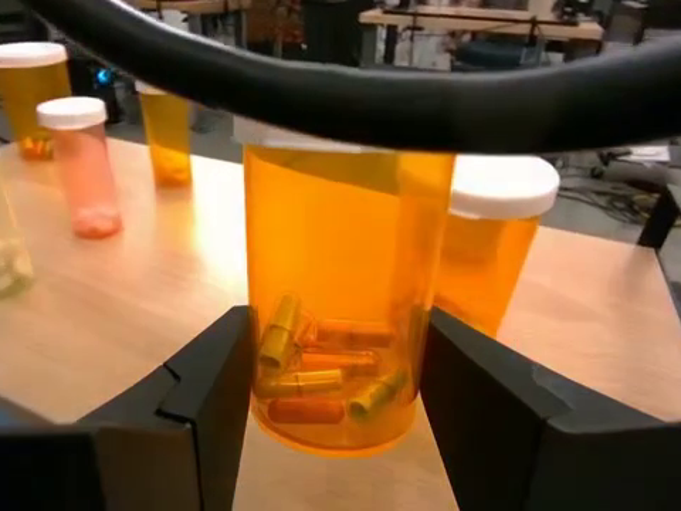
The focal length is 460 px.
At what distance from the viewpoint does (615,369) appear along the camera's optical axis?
0.167 metres

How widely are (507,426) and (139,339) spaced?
13.1 centimetres

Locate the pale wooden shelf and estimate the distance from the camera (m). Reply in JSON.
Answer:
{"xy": [119, 305], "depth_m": 0.174}

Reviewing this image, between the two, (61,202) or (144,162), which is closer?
(61,202)

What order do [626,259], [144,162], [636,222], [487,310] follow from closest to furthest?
1. [487,310]
2. [626,259]
3. [144,162]
4. [636,222]

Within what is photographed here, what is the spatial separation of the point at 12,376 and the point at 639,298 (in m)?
0.241

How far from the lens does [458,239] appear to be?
13.5cm

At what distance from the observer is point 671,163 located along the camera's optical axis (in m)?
2.725

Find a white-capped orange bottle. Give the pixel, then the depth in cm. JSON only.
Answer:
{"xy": [491, 236], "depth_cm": 13.3}

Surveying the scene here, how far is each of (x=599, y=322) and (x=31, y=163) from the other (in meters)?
0.326

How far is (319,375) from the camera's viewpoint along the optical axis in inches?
3.42

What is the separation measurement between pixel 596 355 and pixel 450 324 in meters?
0.104

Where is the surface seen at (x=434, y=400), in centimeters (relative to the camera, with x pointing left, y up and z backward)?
(-1.9, -2.9, -9.4)

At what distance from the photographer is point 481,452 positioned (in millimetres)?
79

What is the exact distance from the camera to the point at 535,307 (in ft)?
0.637

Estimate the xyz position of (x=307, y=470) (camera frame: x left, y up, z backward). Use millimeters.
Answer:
(9, -58, -124)

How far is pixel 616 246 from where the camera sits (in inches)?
9.44

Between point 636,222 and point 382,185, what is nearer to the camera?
point 382,185

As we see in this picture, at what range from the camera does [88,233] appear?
0.696 feet
